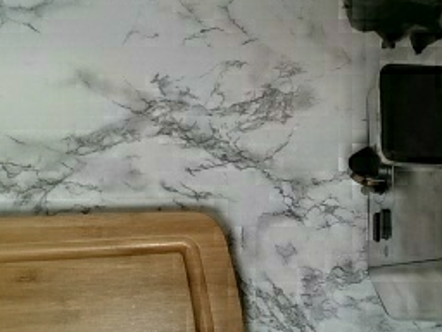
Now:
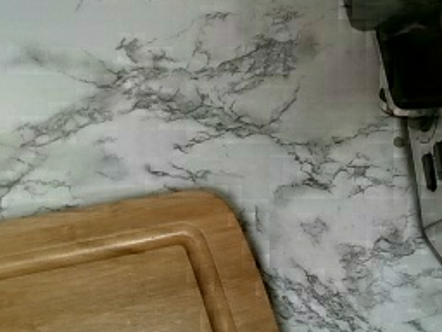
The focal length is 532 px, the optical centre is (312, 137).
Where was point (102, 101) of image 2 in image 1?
[134, 124]
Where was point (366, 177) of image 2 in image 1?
[334, 215]
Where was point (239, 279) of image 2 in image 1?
[220, 285]
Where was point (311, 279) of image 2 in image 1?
[277, 291]
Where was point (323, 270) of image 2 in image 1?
[288, 285]
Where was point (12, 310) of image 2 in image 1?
[49, 284]
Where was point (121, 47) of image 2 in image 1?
[155, 81]
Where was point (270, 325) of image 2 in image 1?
[238, 324]
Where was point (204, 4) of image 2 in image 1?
[226, 52]
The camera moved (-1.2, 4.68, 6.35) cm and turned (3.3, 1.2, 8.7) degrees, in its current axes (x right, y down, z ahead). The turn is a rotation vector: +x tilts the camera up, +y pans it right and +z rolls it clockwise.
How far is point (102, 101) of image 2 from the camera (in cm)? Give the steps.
In image 1: (134, 124)
Lens distortion: small
With the camera's turn undone = (134, 124) rotated by (-3.3, -1.2, -8.7) degrees = (124, 183)
Shift in y = 183 - 101 = 82 px
Pixels from centre = 183 - 137 = 46 px
Depth = (focal length · move down - pixels from centre · move ahead) / shift = (532 · 4.68 - 46 · 6.35) / 82 = (2489.76 - 292.1) / 82 = 2197.66 / 82 = 26.8 cm
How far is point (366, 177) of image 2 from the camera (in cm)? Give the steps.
In image 1: (334, 215)
Lens distortion: small
With the camera's turn undone = (334, 215) rotated by (-3.3, -1.2, -8.7) degrees = (337, 243)
Shift in y = 243 - 177 = 66 px
Pixels from centre = 243 - 137 = 106 px
Depth = (focal length · move down - pixels from centre · move ahead) / shift = (532 · 4.68 - 106 · 6.35) / 66 = (2489.76 - 673.1) / 66 = 1816.66 / 66 = 27.5 cm
